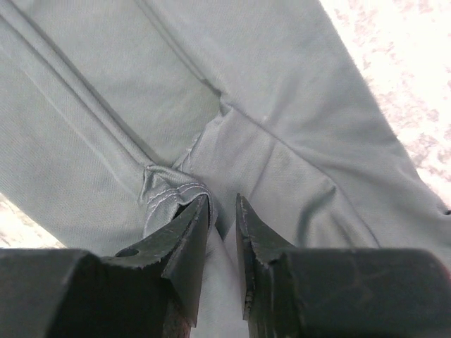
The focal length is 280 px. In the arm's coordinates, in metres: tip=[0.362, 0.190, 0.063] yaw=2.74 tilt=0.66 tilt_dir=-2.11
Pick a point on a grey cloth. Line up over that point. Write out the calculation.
Grey cloth: pixel (143, 105)
Spot straight below the gripper: (217, 183)
Error right in the picture ~ -0.047 m
Error up in the picture ~ 0.050 m
Picture right, in the arm's axes = (cos(yaw), sin(yaw)) = (cos(2.74), sin(2.74)) = (-0.920, 0.391)
Picture up, in the arm's axes = (-sin(yaw), cos(yaw)) = (-0.391, -0.920)
Move = error right * picture right + error up * picture up = -0.047 * (-0.920, 0.391) + 0.050 * (-0.391, -0.920) = (0.024, -0.064) m
New position = tip + move = (0.362, 0.190) + (0.024, -0.064) = (0.386, 0.126) m
Distance to move = sqrt(0.024**2 + (-0.064)**2) = 0.068 m
Lined up before moving (within 0.02 m)? 0.068 >= 0.02, so no
